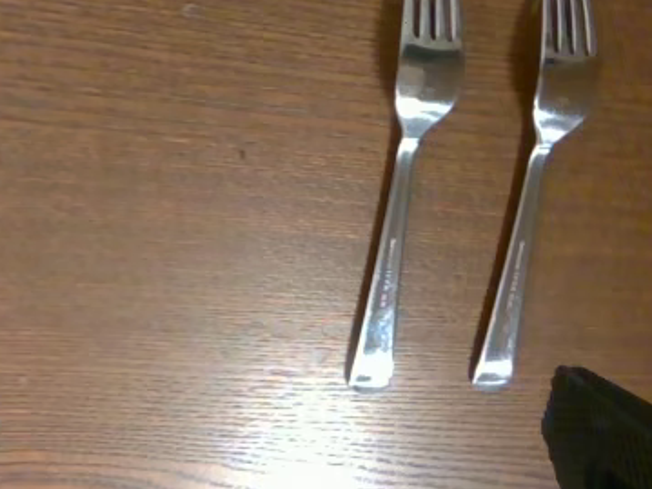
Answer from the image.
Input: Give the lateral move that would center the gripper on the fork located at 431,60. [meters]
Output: Right 0.065 m.
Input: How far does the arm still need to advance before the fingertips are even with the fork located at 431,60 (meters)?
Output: ~0.152 m.
